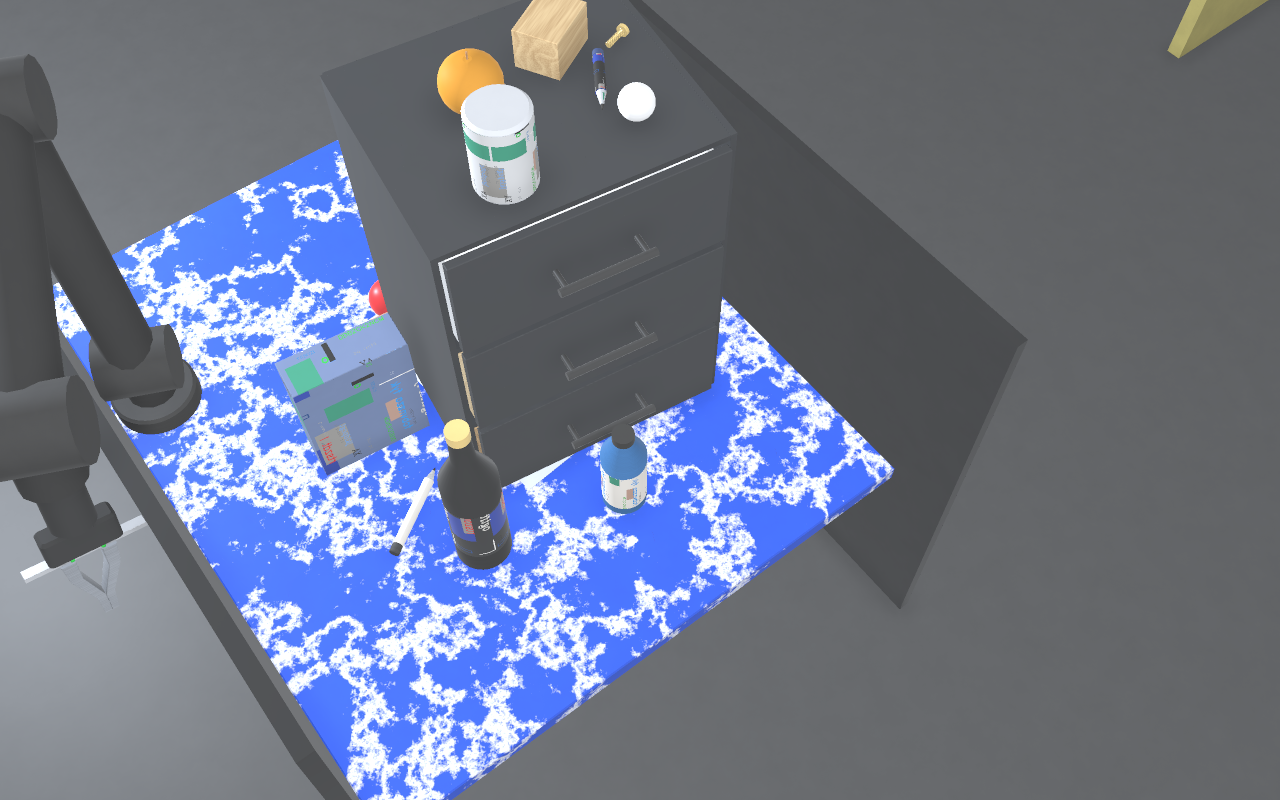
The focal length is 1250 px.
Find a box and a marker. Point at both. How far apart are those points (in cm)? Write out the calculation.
Box: at (355, 392), depth ≈ 163.6 cm
Marker: at (412, 514), depth ≈ 169.9 cm
Difference across the image ≈ 17.8 cm
Depth difference = 169.9 - 163.6 = 6.3 cm
Distance = √(difference across the image² + depth difference²) = √(17.8² + 6.3²) = 18.9 cm
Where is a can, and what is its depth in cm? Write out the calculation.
Location: (501, 143)
Edges: (494, 84), (506, 203)
Size in pixels = √((506 - 494)² + (203 - 84)²) = 120 px
Real size ≈ 12.4 cm
Distance from the camera = focal length × real size / size in pixels = 1250 × 12.4 / 120 = 129.2 cm
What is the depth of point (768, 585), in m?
2.476
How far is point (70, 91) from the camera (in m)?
3.209
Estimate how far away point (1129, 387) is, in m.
2.726
